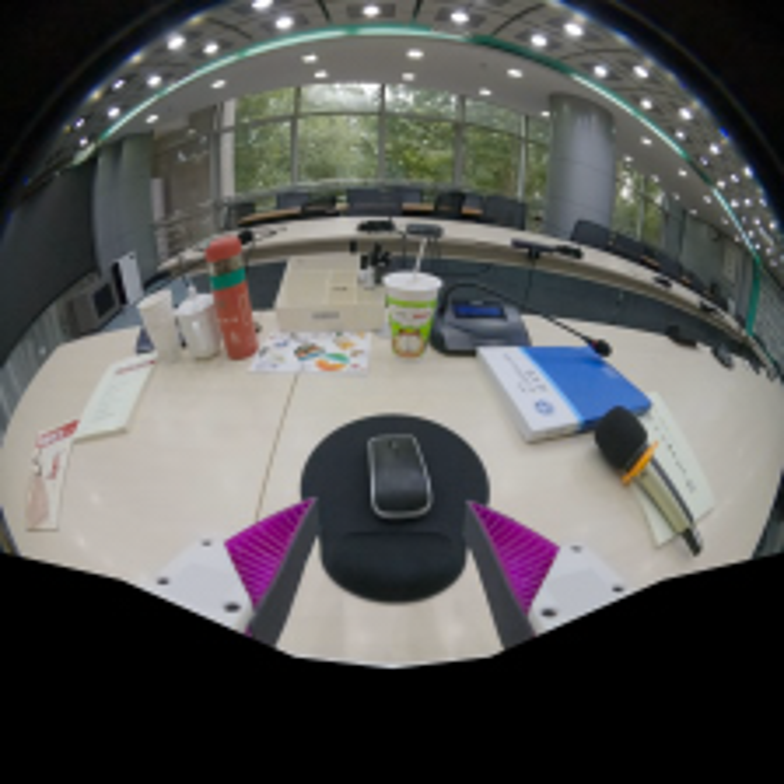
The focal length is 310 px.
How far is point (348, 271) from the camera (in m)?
0.62
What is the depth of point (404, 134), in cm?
364.4
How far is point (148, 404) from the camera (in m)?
0.41
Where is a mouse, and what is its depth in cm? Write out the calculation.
Location: (397, 470)
Edges: (373, 479), (426, 475)
Size in the image = √((426 - 373)² + (479 - 475)²) = 53 px
Real size ≈ 5.4 cm
Distance = focal length × real size / size in the image = 310 × 5.4 / 53 = 31.6 cm
